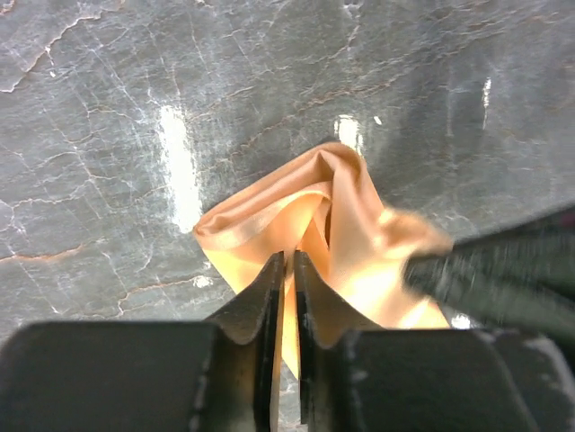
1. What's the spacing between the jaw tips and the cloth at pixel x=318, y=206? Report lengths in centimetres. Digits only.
2.9
